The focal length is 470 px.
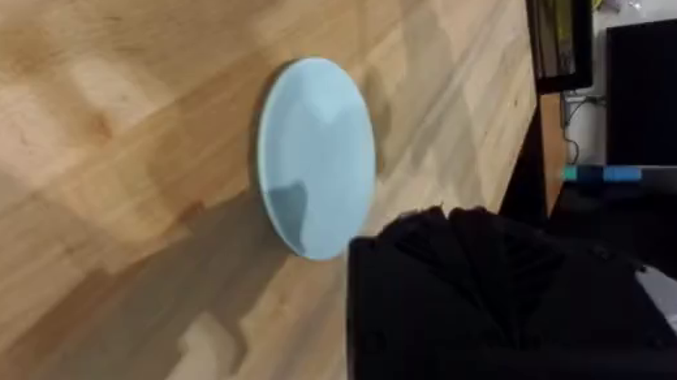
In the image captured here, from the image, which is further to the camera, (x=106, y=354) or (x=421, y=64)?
(x=421, y=64)

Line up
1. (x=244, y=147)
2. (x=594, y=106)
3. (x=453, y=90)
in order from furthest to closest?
1. (x=594, y=106)
2. (x=453, y=90)
3. (x=244, y=147)

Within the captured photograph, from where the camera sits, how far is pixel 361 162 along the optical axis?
1.005ft

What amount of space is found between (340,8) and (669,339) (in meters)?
0.25

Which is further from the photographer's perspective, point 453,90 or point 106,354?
point 453,90

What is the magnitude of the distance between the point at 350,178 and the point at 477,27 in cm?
34.1

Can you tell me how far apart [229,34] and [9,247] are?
0.417 ft

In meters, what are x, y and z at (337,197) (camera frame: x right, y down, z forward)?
(0.000, 0.004, 0.287)

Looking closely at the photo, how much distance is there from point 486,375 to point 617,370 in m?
0.03

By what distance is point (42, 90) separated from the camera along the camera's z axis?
15.0cm

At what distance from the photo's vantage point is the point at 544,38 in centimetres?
114.8

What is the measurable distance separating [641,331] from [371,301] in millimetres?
75

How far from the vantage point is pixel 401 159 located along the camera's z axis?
1.234ft

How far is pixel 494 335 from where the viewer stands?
0.425 ft

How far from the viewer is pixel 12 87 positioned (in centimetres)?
14.3

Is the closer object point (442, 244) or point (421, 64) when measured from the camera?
point (442, 244)

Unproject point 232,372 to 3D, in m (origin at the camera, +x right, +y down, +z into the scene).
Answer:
(-0.049, 0.085, 0.222)

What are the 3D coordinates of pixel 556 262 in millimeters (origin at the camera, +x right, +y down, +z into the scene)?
(72, 24, 158)

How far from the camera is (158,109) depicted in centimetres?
18.6

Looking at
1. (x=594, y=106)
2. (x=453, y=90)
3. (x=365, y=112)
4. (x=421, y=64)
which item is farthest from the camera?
(x=594, y=106)

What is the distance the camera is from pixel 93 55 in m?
0.16

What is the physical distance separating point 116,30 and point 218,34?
0.05 meters

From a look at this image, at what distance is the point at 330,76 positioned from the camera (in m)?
0.28
